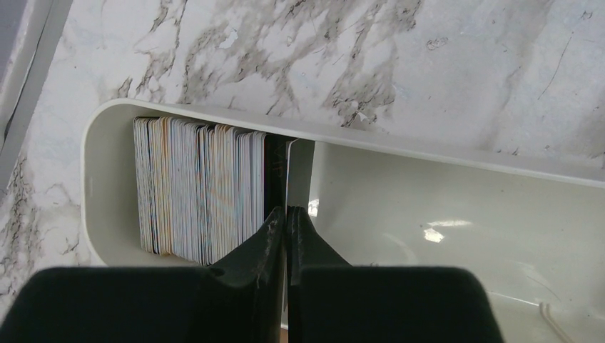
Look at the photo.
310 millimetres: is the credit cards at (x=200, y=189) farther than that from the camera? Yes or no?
No.
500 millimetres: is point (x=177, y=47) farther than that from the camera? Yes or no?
No.
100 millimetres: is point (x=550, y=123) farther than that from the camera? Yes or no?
Yes.
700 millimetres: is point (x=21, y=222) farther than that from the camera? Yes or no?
No.
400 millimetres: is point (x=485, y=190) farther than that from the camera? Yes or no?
No.
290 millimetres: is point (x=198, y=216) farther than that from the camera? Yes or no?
No.
